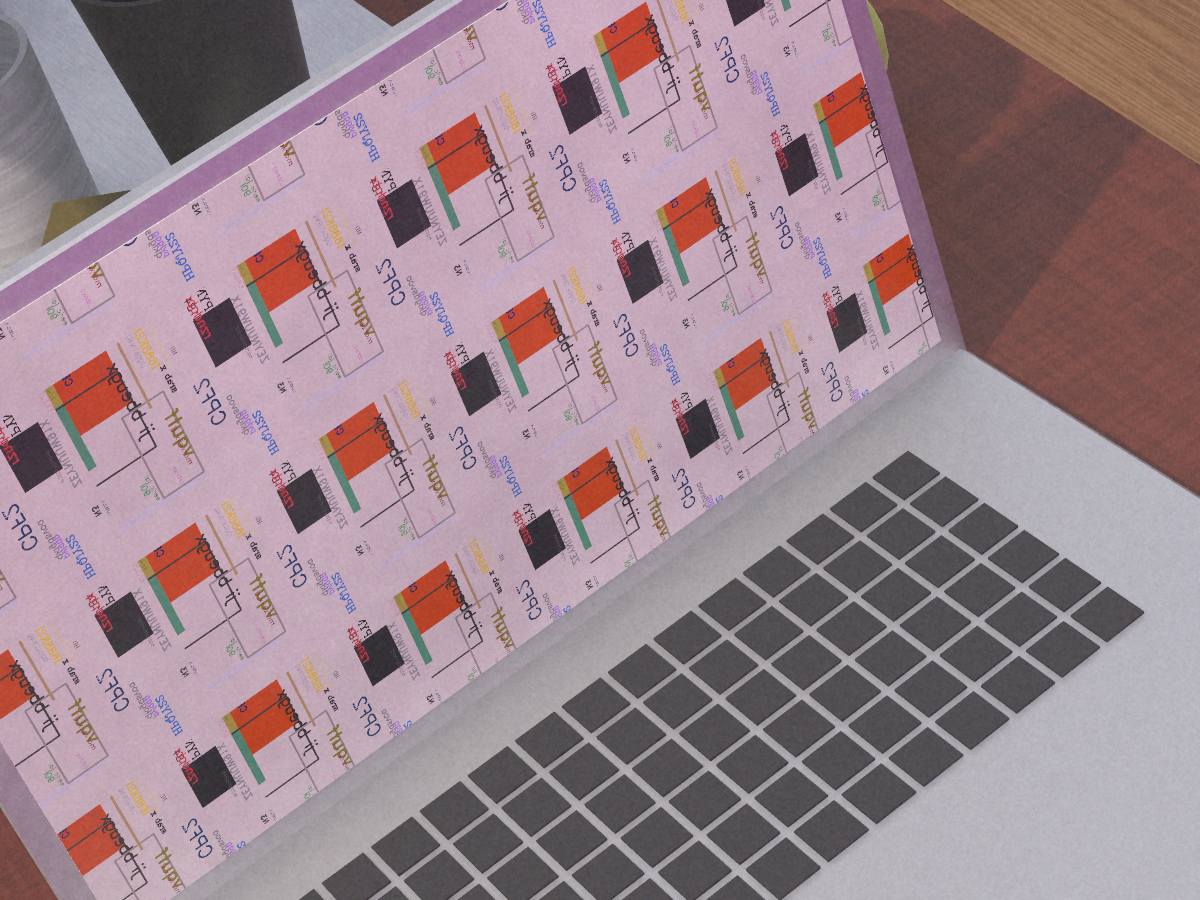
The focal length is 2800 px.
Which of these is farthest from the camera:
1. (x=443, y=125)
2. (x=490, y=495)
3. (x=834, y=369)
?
(x=834, y=369)

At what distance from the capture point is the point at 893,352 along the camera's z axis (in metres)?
0.954

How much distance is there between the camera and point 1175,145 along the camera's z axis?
205.2cm

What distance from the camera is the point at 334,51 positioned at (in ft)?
3.971

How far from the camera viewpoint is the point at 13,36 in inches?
44.37

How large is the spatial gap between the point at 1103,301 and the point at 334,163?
31.8 centimetres

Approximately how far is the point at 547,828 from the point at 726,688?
2.88 inches

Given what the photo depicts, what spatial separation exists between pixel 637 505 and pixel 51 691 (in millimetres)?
206

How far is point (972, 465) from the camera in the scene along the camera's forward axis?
93.0cm

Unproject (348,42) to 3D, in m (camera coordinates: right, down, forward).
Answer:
(-0.109, -0.177, 1.213)

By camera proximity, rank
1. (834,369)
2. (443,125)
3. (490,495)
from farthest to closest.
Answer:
1. (834,369)
2. (490,495)
3. (443,125)

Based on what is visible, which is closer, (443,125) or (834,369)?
(443,125)

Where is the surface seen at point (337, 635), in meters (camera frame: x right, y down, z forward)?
(-0.081, 0.057, 0.865)

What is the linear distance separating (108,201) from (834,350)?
33.1 cm

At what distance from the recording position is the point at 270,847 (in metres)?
0.882

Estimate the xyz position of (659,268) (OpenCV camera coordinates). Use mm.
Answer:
(19, -57, 883)

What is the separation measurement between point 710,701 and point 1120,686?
12.8 centimetres

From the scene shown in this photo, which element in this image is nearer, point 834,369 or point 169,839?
point 169,839

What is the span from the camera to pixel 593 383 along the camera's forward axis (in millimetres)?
885

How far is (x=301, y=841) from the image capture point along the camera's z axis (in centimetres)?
88.2

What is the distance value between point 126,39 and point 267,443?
306 millimetres

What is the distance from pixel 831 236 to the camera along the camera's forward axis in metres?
0.919
